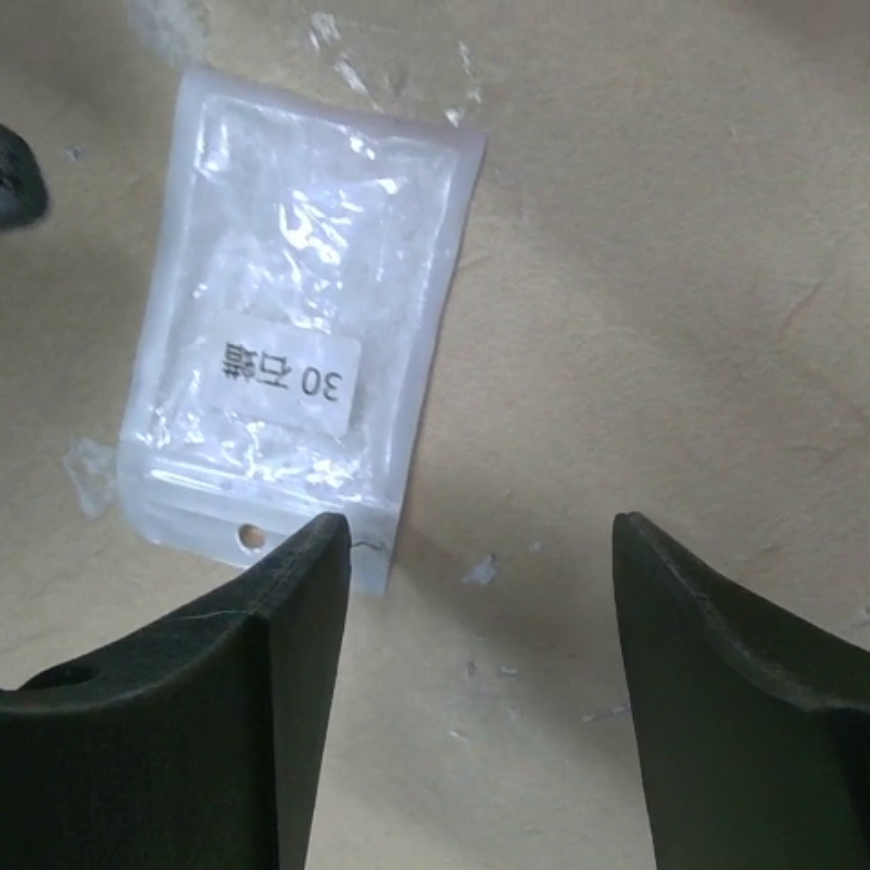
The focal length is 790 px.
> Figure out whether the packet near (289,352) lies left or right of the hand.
Left.
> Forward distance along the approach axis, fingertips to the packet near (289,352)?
3.2 centimetres.
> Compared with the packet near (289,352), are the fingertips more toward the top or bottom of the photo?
Bottom.
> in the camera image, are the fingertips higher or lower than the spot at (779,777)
Higher.
